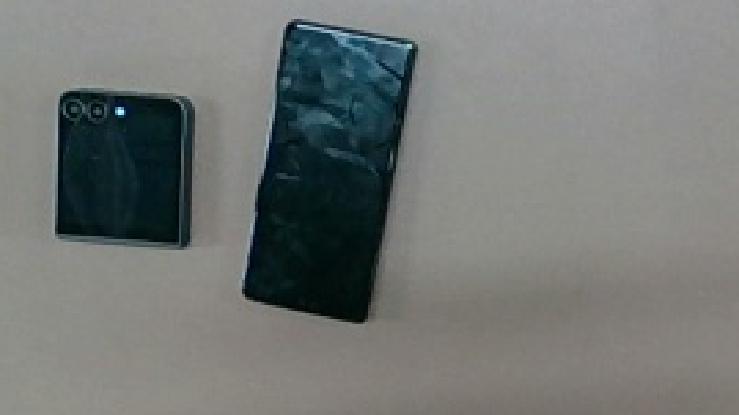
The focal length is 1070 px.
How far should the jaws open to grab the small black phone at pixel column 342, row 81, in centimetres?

approximately 6.9 centimetres

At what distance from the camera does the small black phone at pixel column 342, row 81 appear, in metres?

approximately 0.571 metres

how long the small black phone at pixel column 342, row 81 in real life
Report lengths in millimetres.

approximately 155 millimetres

